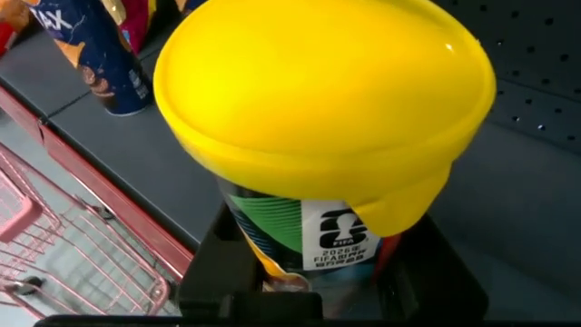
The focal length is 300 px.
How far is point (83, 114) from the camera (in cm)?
37.4
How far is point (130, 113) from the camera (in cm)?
36.9
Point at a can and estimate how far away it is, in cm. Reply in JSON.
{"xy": [77, 22], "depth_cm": 27.8}
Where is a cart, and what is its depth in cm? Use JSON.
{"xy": [100, 280], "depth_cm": 116.9}
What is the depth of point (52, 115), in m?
0.386
